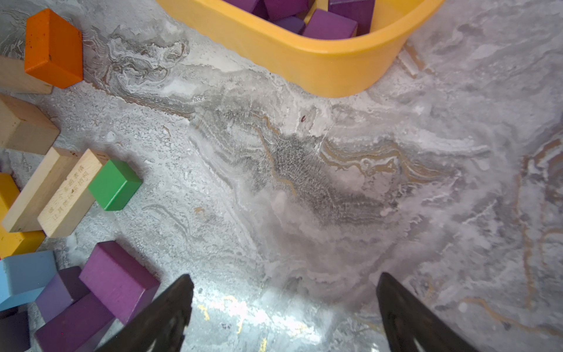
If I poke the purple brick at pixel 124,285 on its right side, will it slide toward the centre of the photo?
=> no
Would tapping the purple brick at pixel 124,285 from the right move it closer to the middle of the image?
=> no
